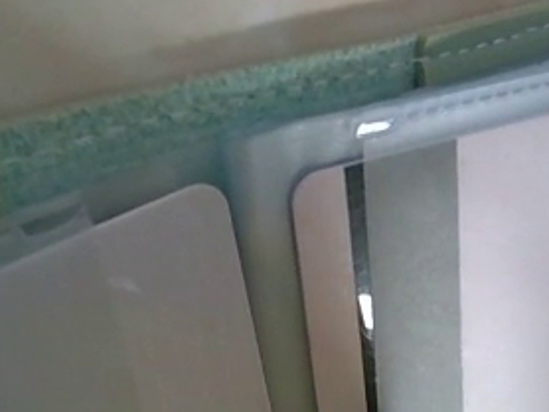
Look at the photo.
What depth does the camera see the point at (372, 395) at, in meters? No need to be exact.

approx. 0.09 m

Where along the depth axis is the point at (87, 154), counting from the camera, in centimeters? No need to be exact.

approx. 7 cm

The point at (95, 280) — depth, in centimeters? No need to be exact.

approx. 7 cm

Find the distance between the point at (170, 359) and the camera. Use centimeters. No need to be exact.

approx. 7 cm

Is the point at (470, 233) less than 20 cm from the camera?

yes

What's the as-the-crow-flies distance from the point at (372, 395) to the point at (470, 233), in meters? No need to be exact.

approx. 0.02 m

